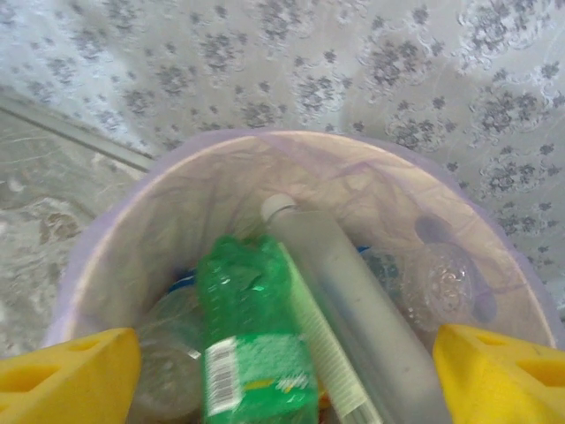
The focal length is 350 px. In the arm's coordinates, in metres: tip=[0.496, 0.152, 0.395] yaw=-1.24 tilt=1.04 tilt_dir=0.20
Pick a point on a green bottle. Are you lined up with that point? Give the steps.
Green bottle: pixel (259, 379)
Going straight down, the gripper lands at: (254, 377)
Error right in the picture ≈ 0.002 m
Error up in the picture ≈ -0.001 m
Picture right, in the arm's axes = (cos(yaw), sin(yaw)) = (cos(-1.24), sin(-1.24)) = (0.325, -0.946)
Picture up, in the arm's axes = (-sin(yaw), cos(yaw)) = (0.946, 0.325)
Move = error right * picture right + error up * picture up = 0.002 * (0.325, -0.946) + (-0.001) * (0.946, 0.325) = (0.000, -0.002) m
New position = tip + move = (0.496, 0.152) + (0.000, -0.002) = (0.496, 0.150) m
Distance to move = sqrt(0.000^2 + (-0.002)^2) = 0.002 m
Lined up (within 0.02 m)? 0.002 < 0.02, so yes
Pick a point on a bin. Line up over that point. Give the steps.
Bin: pixel (395, 202)
Going straight down, the gripper lands at: (254, 377)
Error right in the picture ≈ 0.105 m
Error up in the picture ≈ 0.126 m
Picture right, in the arm's axes = (cos(yaw), sin(yaw)) = (cos(-1.24), sin(-1.24)) = (0.325, -0.946)
Picture up, in the arm's axes = (-sin(yaw), cos(yaw)) = (0.946, 0.325)
Move = error right * picture right + error up * picture up = 0.105 * (0.325, -0.946) + 0.126 * (0.946, 0.325) = (0.153, -0.058) m
New position = tip + move = (0.496, 0.152) + (0.153, -0.058) = (0.649, 0.094) m
Distance to move = sqrt(0.153^2 + (-0.058)^2) = 0.164 m
Already lined up (within 0.02 m)? 0.164 >= 0.02, so no
